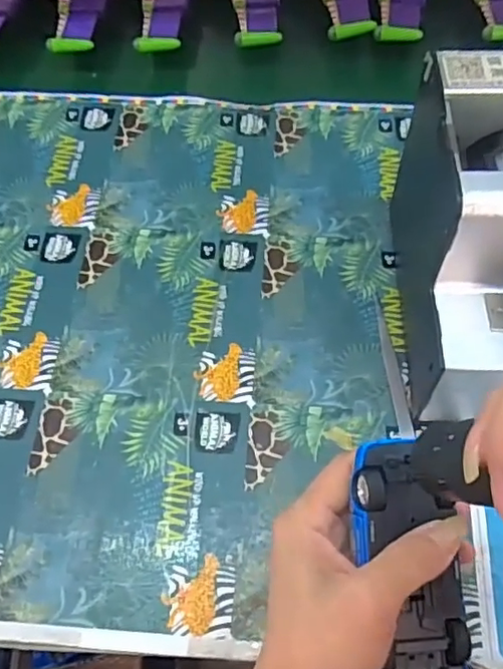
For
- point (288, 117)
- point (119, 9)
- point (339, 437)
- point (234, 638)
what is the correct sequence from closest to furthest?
point (234, 638), point (339, 437), point (288, 117), point (119, 9)

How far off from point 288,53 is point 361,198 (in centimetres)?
24.1

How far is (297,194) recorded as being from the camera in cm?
49.0

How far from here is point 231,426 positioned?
38.8 centimetres

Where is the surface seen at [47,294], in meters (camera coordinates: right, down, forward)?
(-0.154, -0.030, 0.448)

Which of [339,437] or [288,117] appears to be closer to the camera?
[339,437]

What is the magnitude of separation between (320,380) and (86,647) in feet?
0.71

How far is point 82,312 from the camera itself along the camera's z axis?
438 mm

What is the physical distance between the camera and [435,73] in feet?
1.12

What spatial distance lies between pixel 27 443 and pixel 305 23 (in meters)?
0.51

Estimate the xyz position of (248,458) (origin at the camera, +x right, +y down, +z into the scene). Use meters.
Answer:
(-0.002, 0.081, 0.377)

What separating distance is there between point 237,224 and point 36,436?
22.1cm

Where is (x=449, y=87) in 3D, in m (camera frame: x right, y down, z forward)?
(0.110, -0.137, 0.330)

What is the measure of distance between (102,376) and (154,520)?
10.9 cm

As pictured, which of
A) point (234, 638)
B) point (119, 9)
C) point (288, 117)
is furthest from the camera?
point (119, 9)

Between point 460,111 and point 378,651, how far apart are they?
0.952ft

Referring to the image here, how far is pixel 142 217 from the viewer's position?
1.585ft

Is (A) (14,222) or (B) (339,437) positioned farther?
(A) (14,222)

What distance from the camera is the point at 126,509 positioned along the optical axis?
0.36m

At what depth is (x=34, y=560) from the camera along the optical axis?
35.1 centimetres

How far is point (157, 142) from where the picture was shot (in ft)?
1.72

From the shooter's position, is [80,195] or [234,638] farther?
[80,195]

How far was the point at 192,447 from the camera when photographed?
1.255 ft
